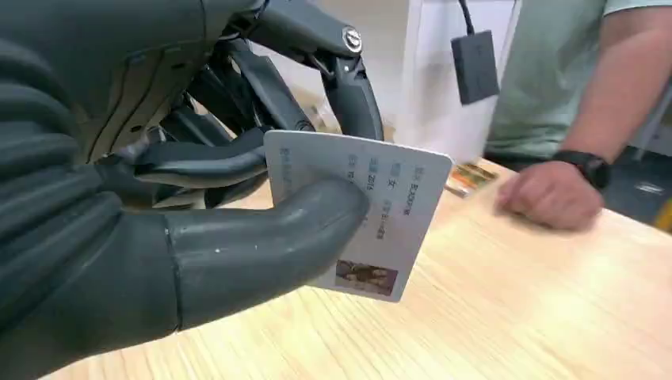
How far is the spot at column 352, row 313 from me, looking through this camera (inches)? A rough figure will do.
Answer: It's roughly 12 inches from the lens.
how far away is the spot at column 599, row 176 from the camera in this shot
In inches, please. A rough figure will do.
Answer: 17 inches or so.
How far from the camera would you say the spot at column 559, row 365 is (inches)? A rough figure will do.
Answer: Its depth is about 11 inches.
Tell me the distance from the camera to the spot at column 567, row 236. In inches, please. A rough figure will do.
Answer: The depth is 16 inches.
what depth is the spot at column 490, row 206 at
In inches, please. A rough figure will do.
Answer: About 18 inches from the camera.
In terms of distance to the camera, which is greater: the spot at column 352, row 313 or the spot at column 509, row 207?
Answer: It's the spot at column 509, row 207.
Measure the spot at column 567, row 236 to the spot at column 352, row 313, straight line. In inches, please. A rough figure will do.
Answer: Straight line: 11 inches.
